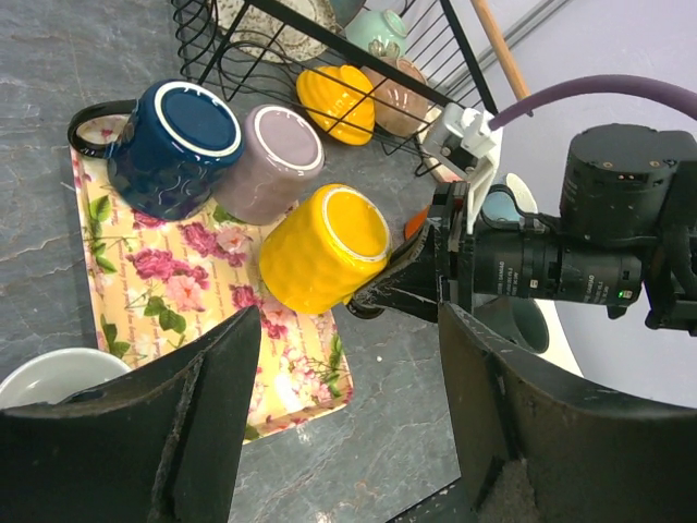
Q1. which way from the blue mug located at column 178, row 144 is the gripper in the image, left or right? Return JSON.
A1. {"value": "right"}

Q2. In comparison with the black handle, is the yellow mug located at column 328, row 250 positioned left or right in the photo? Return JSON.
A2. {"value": "right"}

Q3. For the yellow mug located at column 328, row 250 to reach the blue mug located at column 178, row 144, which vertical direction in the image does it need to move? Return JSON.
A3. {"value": "up"}

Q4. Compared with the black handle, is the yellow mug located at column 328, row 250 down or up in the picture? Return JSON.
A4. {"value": "down"}

